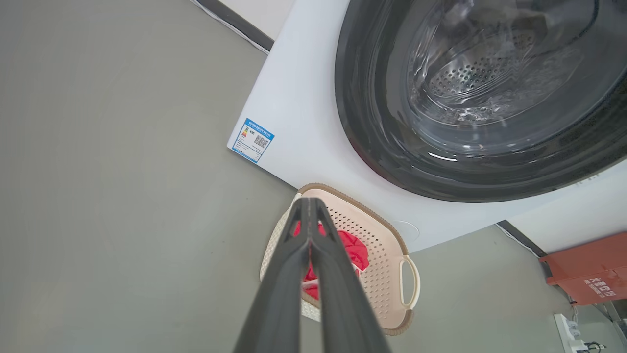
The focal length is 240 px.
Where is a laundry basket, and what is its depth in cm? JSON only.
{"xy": [358, 221], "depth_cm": 52.0}
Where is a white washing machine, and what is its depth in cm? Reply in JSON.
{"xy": [438, 106], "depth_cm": 42.8}
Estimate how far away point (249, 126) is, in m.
0.520
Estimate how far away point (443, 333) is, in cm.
61.1
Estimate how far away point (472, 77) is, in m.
0.392
